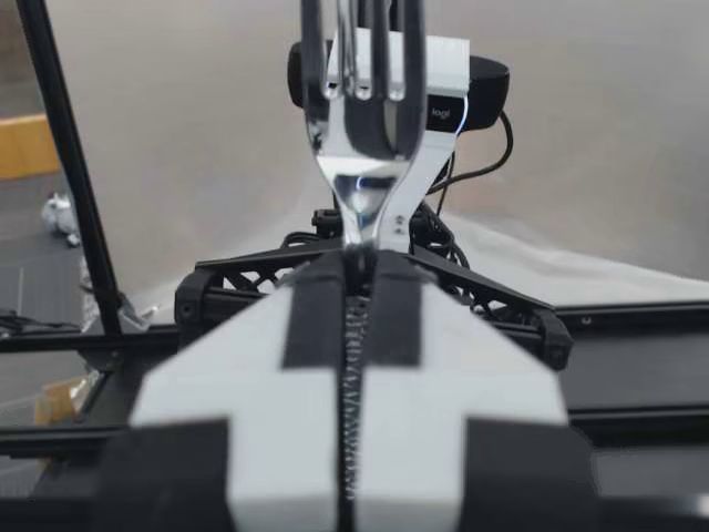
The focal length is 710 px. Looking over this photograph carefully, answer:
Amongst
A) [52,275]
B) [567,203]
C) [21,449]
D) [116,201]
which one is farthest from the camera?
[52,275]

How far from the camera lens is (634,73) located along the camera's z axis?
76.9 cm

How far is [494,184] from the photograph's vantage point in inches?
36.16

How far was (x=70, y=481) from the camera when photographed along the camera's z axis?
2.031 ft

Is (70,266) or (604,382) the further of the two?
(70,266)

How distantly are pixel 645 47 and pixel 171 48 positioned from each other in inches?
19.60

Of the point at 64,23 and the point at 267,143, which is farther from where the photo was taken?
the point at 267,143

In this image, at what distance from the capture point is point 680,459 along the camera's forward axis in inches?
23.22

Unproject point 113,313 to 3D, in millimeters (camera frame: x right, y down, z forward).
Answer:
(-265, 42, 788)

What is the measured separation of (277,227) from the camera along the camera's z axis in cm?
87.7

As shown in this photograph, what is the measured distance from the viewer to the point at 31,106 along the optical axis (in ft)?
12.573

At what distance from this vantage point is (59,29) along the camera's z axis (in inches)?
26.12

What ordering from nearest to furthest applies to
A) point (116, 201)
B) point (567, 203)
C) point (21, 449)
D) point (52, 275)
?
point (21, 449) < point (116, 201) < point (567, 203) < point (52, 275)

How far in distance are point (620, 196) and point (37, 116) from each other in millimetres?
3484

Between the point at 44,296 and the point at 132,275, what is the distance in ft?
6.105

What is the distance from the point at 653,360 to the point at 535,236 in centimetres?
27.1

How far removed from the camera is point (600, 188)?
0.858m

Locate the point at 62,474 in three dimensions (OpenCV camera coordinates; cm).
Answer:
(-25.7, 17.8, 62.8)

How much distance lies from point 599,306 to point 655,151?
192 mm

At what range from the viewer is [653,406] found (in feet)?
2.057

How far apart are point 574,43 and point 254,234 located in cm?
42.7

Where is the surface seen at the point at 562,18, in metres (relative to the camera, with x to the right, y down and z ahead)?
(0.227, -0.278, 0.759)
